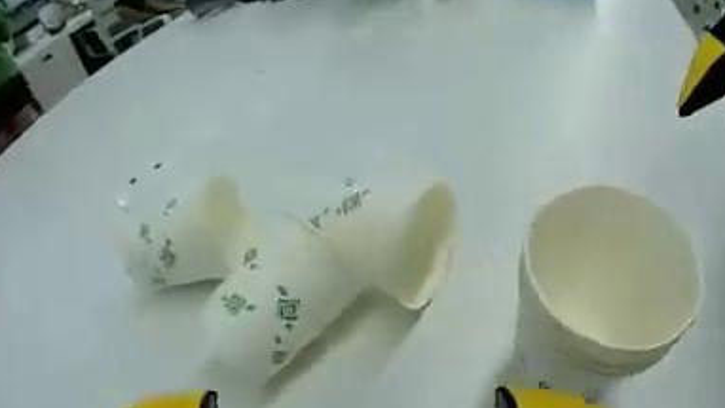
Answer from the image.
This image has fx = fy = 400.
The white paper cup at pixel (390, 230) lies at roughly 0.21 m from the camera.
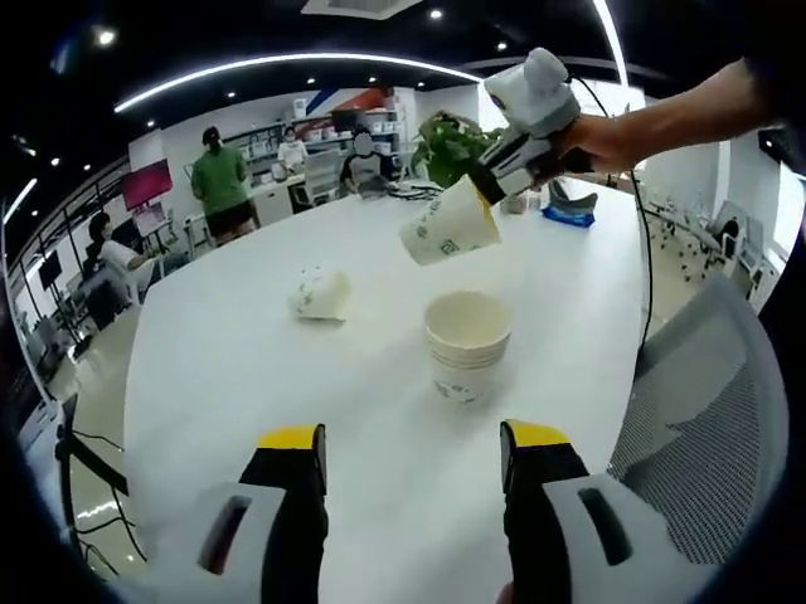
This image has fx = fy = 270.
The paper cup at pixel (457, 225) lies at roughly 0.23 m from the camera.
